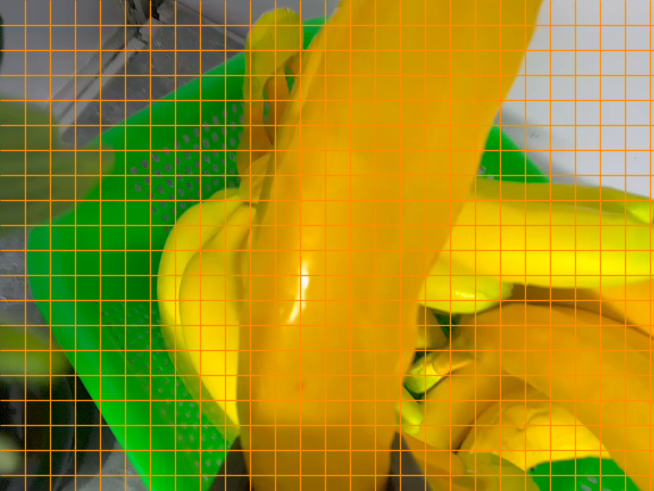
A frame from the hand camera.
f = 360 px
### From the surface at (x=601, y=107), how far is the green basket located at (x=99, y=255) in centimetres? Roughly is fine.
36 cm

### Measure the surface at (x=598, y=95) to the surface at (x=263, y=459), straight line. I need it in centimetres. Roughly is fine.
33 cm

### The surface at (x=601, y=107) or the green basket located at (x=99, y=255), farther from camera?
the surface at (x=601, y=107)

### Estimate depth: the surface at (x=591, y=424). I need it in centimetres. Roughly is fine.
16 cm

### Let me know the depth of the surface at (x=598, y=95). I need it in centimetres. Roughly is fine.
28 cm

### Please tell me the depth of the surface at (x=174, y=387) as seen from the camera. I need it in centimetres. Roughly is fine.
20 cm

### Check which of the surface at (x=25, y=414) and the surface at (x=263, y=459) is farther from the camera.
the surface at (x=25, y=414)

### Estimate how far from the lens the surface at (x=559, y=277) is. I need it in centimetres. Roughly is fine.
17 cm

